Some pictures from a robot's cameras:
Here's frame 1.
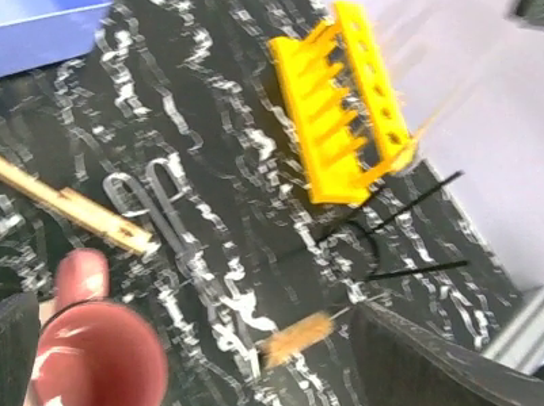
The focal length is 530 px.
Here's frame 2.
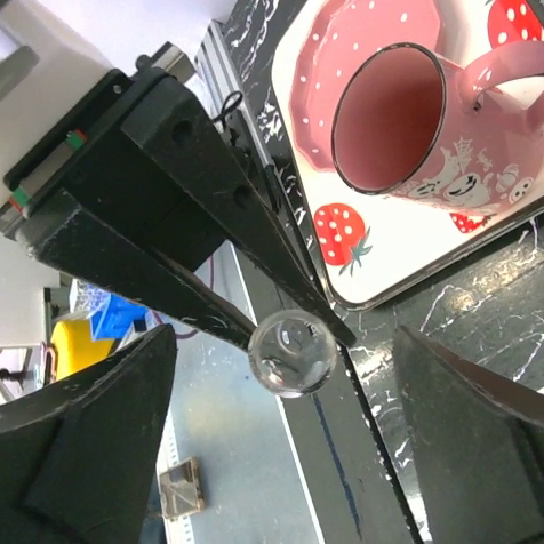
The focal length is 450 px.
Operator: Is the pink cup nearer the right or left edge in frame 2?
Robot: right
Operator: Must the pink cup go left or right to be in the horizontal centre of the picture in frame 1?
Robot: right
